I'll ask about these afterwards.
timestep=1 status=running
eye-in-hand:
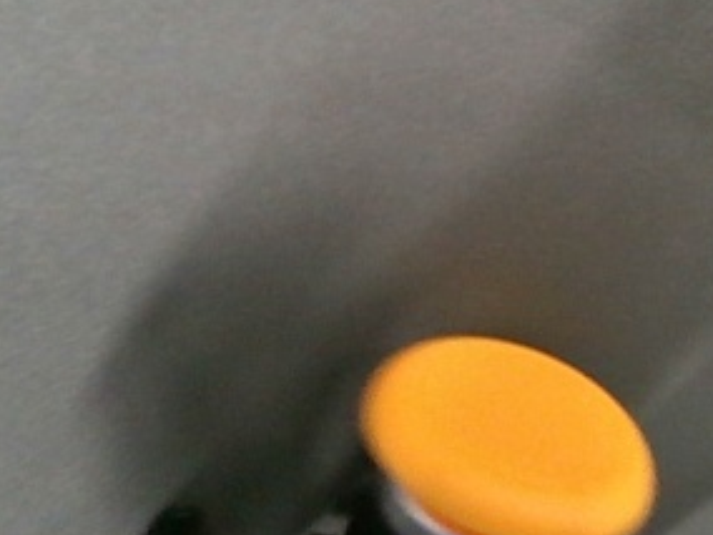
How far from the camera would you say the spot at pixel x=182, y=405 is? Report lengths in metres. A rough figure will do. 0.15
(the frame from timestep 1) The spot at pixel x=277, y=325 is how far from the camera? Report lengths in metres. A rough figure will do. 0.14
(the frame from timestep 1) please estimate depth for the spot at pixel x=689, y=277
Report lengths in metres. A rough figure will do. 0.14
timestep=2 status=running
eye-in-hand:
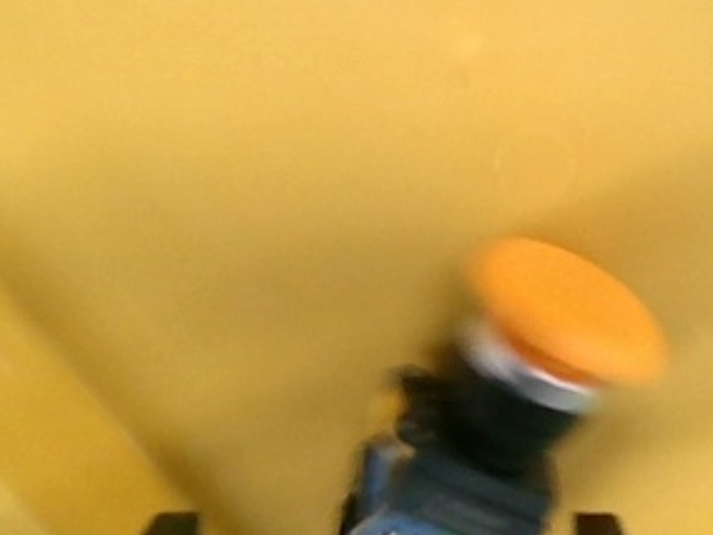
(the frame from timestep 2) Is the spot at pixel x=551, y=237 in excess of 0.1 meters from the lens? Yes.
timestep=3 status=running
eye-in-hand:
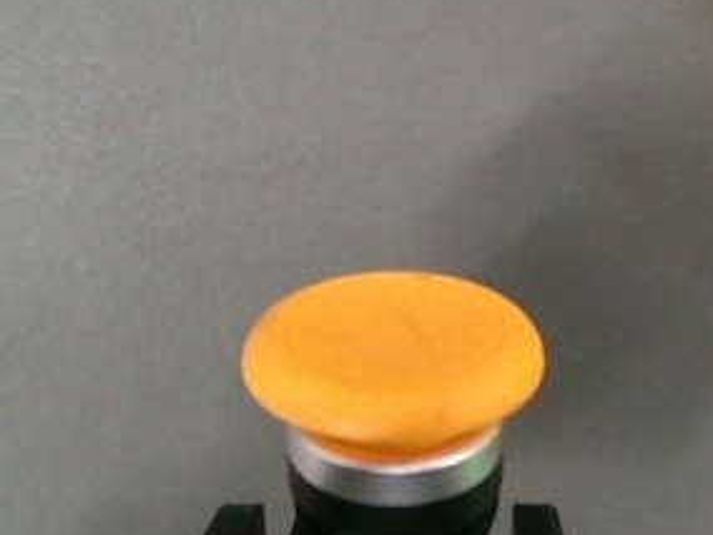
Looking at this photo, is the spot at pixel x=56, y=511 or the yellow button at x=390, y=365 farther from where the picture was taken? spot at pixel x=56, y=511
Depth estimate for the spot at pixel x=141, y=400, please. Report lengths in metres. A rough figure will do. 0.22
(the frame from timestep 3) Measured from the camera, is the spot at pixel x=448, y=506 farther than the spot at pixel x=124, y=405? No.
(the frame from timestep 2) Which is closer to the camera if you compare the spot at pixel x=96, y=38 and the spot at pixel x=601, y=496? spot at pixel x=96, y=38
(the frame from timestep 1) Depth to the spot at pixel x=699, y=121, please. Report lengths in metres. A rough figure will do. 0.13
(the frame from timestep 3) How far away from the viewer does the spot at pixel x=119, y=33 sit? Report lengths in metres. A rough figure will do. 0.19
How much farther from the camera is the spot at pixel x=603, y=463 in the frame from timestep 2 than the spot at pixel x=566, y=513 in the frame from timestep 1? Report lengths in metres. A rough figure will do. 0.09
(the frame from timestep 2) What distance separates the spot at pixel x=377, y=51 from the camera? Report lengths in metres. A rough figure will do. 0.18
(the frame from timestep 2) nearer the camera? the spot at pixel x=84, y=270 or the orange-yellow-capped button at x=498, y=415 orange-yellow-capped button at x=498, y=415
